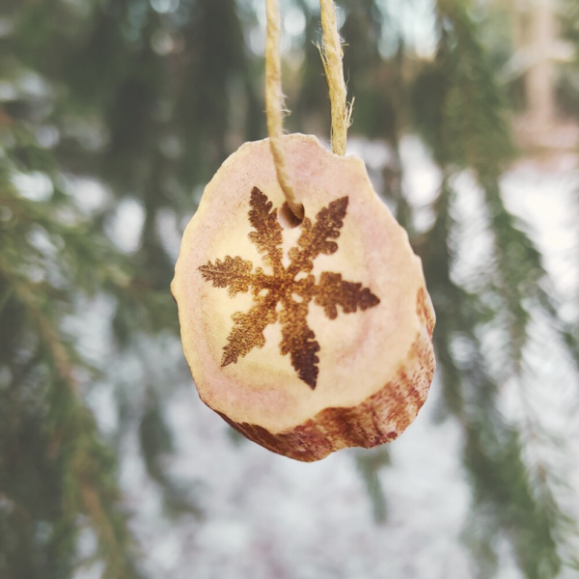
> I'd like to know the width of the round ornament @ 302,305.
roughly 3.4 centimetres
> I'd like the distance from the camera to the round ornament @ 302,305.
roughly 11.9 centimetres
